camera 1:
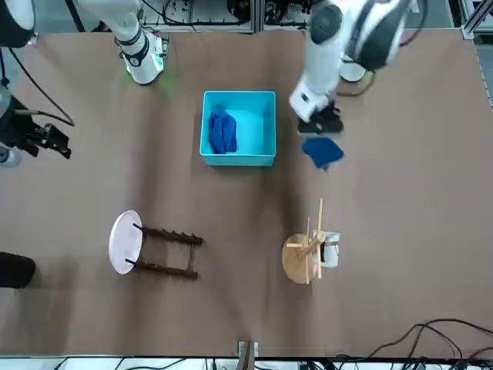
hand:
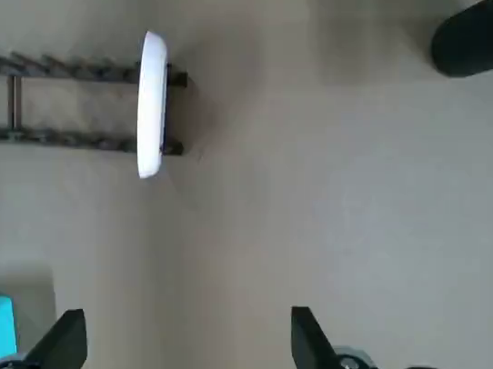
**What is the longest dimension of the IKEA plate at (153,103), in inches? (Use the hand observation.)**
Around 6.4 inches long.

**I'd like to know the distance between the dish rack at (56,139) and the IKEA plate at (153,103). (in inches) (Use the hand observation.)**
Best guess: 9.7 inches.

